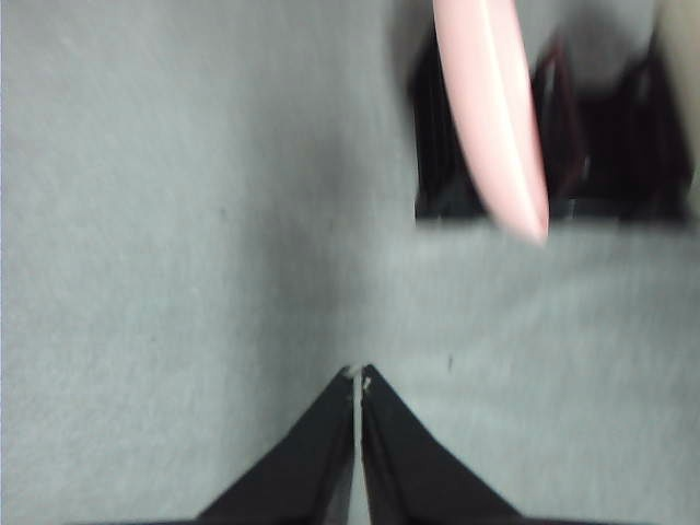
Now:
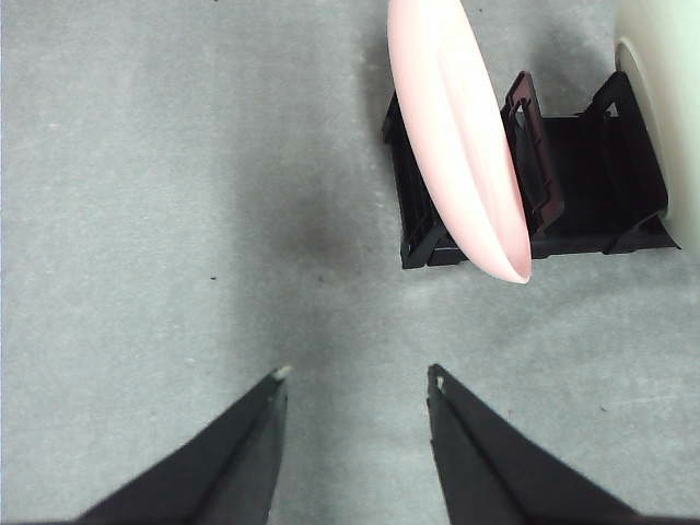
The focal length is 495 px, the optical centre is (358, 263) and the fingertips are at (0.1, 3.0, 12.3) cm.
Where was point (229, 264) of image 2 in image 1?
[239, 198]
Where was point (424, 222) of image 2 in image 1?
[445, 172]
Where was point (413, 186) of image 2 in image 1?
[435, 137]
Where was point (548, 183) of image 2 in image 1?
[573, 142]
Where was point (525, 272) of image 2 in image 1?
[545, 227]
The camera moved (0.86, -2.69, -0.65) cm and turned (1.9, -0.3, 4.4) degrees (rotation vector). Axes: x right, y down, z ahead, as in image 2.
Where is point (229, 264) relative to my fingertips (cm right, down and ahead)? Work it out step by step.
Match in image 1: (239, 198)
Lens distortion: small
Corrected for the turn = (239, 198) rotated by (-1.9, 0.3, -4.4) degrees = (238, 224)
Disparity in y = 224 - 264 = -40 px
Pixels from centre = 224 - 263 = -39 px
Depth = (focal length × move down - pixels from centre × move ahead) / disparity = (495 × (-2.69) - (-39) × (-0.65)) / (-40) = (-1331.55 - 25.35) / (-40) = -1356.9 / (-40) = 33.9 cm
Right of the camera = (x - centre x) × depth / focal length = (229 - 358) × 33.9 / 495 = -8.8 cm
Down from the camera = (y - centre y) × depth / focal length = (264 - 263) × 33.9 / 495 = 0.1 cm
Offset = (right, down, depth) - fingertips = (-8.8, 0.1, 33.9) - (0.1, 3.0, 12.3) = (-8.9, -2.9, 21.6) cm
Between the fingers? no
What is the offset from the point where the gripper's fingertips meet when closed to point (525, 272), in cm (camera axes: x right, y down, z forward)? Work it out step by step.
Match in image 1: (545, 227)
Lens distortion: small
Corrected for the turn = (545, 227) rotated by (-1.9, 0.3, -4.4) degrees = (545, 229)
Disparity in y = 229 - 272 = -43 px
Pixels from centre = 229 - 263 = -34 px
Depth = (focal length × move down - pixels from centre × move ahead) / disparity = (495 × (-2.69) - (-34) × (-0.65)) / (-43) = (-1331.55 - 22.1) / (-43) = -1353.65 / (-43) = 31.5 cm
Right of the camera = (x - centre x) × depth / focal length = (525 - 358) × 31.5 / 495 = 10.6 cm
Down from the camera = (y - centre y) × depth / focal length = (272 - 263) × 31.5 / 495 = 0.6 cm
Offset = (right, down, depth) - fingertips = (10.6, 0.6, 31.5) - (0.1, 3.0, 12.3) = (10.5, -2.4, 19.2) cm
Between the fingers? no
